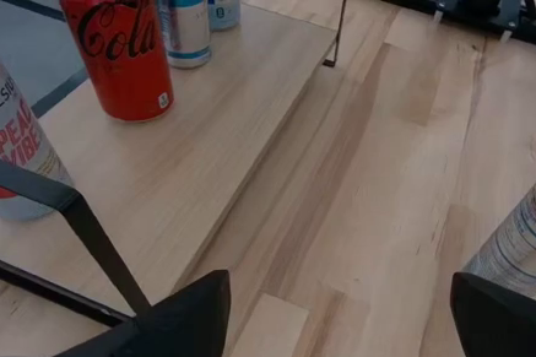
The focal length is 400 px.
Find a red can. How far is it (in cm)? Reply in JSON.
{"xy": [113, 25], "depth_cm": 28.9}
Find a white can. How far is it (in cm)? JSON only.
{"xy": [182, 55], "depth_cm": 40.8}
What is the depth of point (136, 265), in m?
0.28
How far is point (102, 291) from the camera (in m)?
0.27
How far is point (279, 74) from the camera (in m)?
0.43
